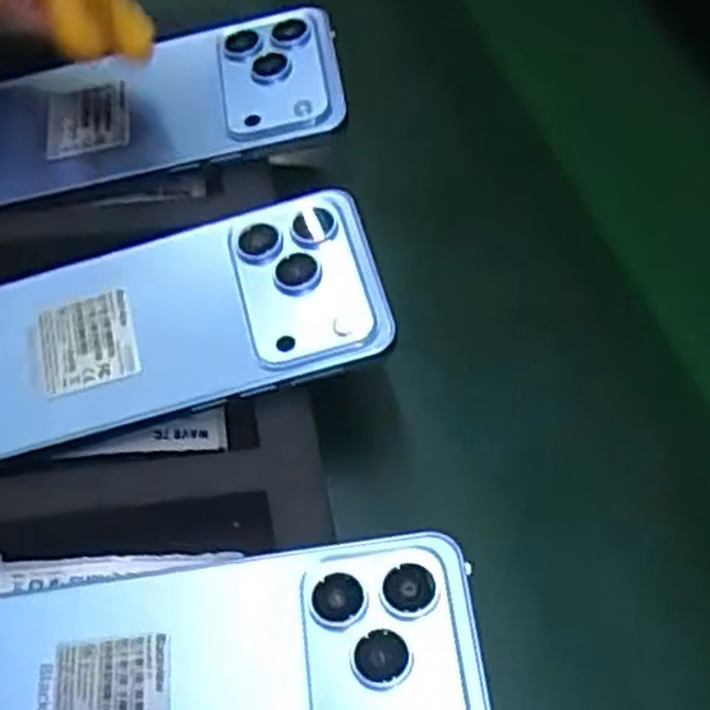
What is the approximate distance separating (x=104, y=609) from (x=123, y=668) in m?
0.022

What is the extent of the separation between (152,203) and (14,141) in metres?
0.072

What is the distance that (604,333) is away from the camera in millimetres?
372

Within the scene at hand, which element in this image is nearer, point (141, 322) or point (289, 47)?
point (141, 322)

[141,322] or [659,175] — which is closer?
[141,322]

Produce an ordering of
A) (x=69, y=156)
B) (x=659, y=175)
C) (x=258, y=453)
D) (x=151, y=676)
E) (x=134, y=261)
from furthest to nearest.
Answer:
(x=659, y=175) → (x=69, y=156) → (x=134, y=261) → (x=258, y=453) → (x=151, y=676)

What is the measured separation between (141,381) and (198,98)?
133 mm

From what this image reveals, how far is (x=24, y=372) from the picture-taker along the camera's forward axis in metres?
0.306

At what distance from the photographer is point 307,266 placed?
0.316 m

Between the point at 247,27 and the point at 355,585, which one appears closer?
the point at 355,585

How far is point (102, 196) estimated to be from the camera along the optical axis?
0.354 meters

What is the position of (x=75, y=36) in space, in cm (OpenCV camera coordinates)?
(-10.4, -11.7, 33.7)

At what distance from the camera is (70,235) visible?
34.1cm

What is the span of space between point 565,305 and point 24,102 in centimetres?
24.4

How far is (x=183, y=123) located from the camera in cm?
36.3

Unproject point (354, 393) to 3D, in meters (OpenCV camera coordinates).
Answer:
(0.000, 0.014, 0.318)

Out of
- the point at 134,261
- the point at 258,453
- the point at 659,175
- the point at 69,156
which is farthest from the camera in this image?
the point at 659,175

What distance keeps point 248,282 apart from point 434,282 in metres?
0.091

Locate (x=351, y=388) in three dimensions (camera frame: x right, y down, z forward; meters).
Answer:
(-0.001, 0.012, 0.318)

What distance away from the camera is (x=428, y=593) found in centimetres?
24.5

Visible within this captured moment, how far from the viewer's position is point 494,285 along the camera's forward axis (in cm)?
37.9

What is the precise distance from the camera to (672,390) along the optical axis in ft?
1.203

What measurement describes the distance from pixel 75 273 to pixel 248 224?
0.219ft
